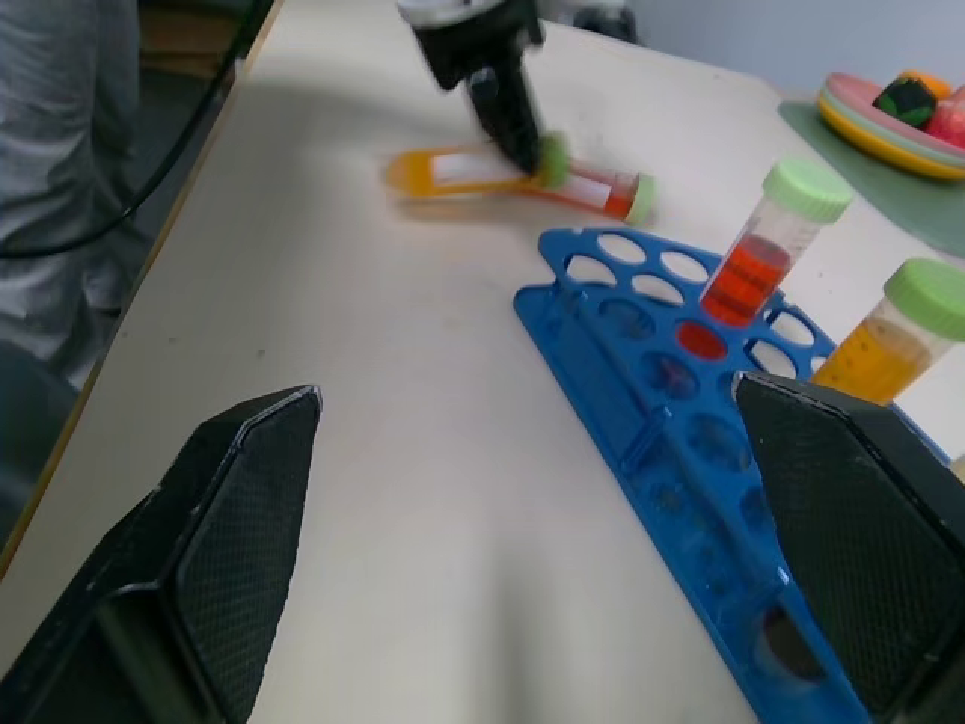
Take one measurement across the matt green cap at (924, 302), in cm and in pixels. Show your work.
True size ≈ 2.5 cm
Endpoints: (924, 260), (924, 328)
Size in the image = 328 − 260 = 68 px
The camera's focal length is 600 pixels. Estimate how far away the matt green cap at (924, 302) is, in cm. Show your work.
Distance from the camera = focal length × true size / size in the image = 600 × 2.5 / 68 = 22.1 cm
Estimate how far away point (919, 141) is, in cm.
62.1
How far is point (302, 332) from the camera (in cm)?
28.0
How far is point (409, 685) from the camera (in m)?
0.184
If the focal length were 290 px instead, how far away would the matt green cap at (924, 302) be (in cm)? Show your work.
Distance from the camera = focal length × true size / size in the image = 290 × 2.5 / 68 = 10.7 cm
